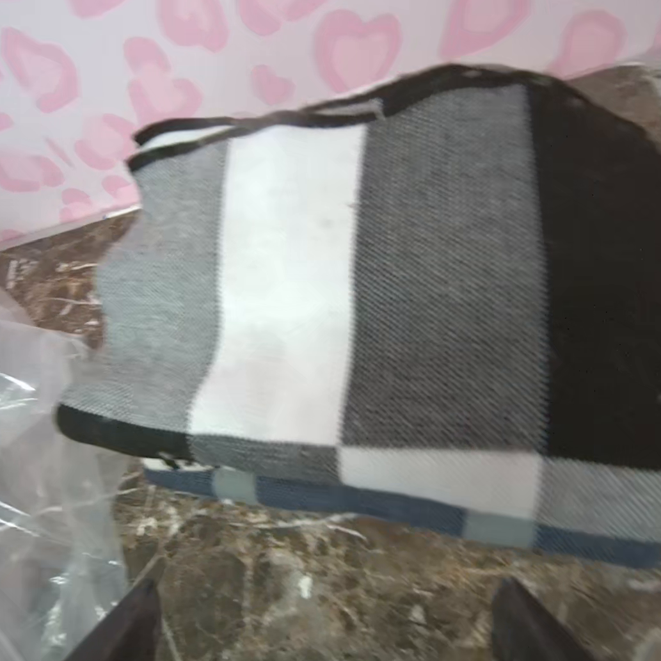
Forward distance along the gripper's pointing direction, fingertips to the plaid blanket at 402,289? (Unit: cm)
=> 12.4 cm
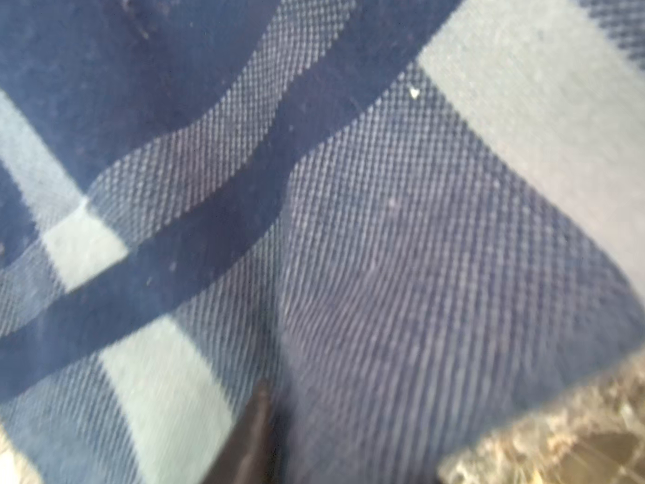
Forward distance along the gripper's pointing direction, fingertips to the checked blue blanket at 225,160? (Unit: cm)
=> 3.5 cm
